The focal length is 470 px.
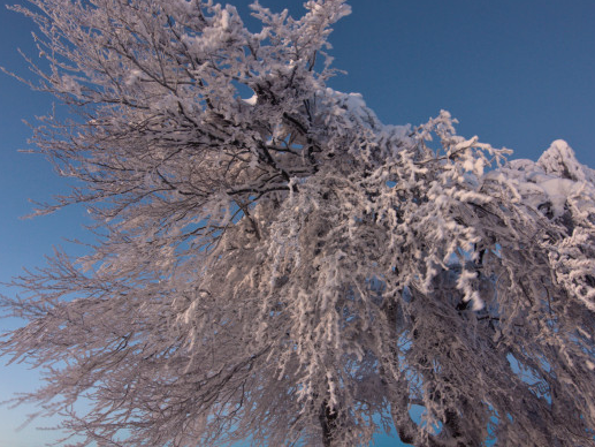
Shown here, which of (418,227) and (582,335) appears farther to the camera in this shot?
(582,335)

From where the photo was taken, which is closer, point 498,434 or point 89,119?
point 89,119

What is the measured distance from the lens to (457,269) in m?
8.26

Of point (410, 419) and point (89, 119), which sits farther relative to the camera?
point (410, 419)

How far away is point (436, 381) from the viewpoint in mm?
6872

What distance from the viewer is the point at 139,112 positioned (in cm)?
691

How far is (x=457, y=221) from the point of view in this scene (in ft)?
21.7

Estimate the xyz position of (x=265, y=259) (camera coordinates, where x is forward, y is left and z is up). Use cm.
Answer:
(739, 48, -55)

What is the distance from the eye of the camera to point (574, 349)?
5.84 metres

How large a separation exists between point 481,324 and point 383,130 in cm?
369

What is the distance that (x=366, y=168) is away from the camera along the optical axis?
7.59 meters

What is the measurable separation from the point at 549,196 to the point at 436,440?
4.59 m

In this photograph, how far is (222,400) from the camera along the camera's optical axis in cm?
734

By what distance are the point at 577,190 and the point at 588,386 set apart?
293 centimetres

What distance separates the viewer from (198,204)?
7421mm

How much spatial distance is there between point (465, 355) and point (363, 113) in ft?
13.4

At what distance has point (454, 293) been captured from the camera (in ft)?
25.9

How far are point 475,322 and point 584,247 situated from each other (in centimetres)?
196

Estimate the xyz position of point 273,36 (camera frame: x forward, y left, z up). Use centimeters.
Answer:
(641, 31, 255)

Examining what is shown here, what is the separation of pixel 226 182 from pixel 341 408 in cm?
391

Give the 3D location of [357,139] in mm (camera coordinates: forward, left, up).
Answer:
(7462, -970, 1338)
